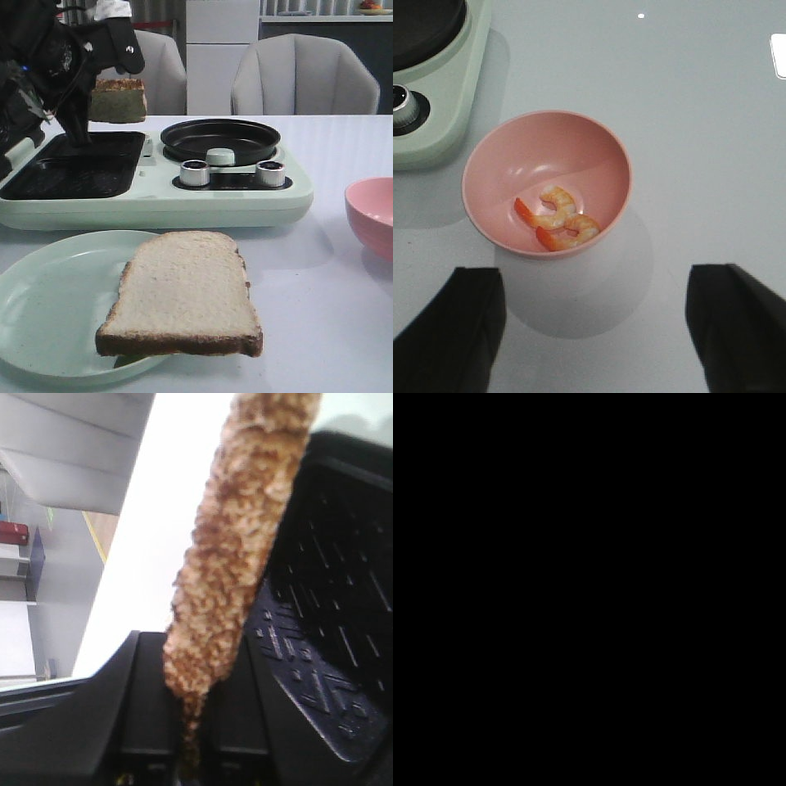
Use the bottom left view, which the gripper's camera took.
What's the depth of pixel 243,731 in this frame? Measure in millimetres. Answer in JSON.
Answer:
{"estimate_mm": 77}
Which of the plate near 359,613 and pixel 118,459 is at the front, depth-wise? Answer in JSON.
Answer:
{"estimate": "plate near 359,613"}
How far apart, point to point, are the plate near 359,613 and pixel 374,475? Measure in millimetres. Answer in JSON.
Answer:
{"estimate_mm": 56}
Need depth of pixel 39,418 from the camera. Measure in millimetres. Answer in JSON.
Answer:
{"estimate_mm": 1054}
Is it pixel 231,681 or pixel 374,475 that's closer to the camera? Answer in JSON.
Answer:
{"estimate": "pixel 231,681"}
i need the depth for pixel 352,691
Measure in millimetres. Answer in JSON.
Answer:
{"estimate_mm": 166}
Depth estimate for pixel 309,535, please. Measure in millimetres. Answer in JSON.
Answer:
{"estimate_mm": 194}
